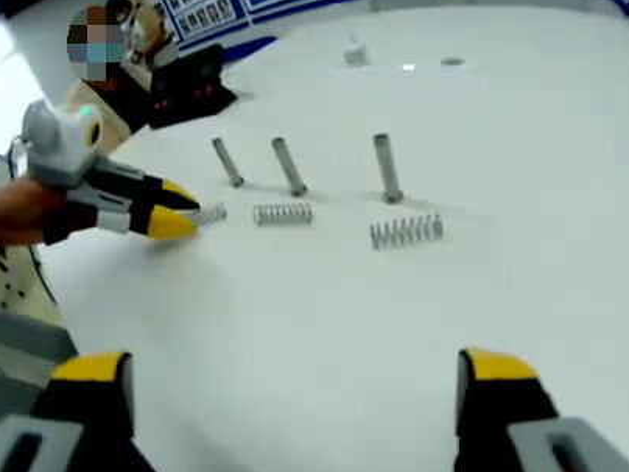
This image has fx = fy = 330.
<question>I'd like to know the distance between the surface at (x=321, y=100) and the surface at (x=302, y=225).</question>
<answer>approx. 26.3 cm</answer>
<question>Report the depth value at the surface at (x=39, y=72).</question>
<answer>approx. 260.8 cm</answer>
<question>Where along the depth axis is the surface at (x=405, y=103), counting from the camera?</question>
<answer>approx. 37.0 cm</answer>
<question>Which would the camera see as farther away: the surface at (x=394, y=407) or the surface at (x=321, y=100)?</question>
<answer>the surface at (x=321, y=100)</answer>
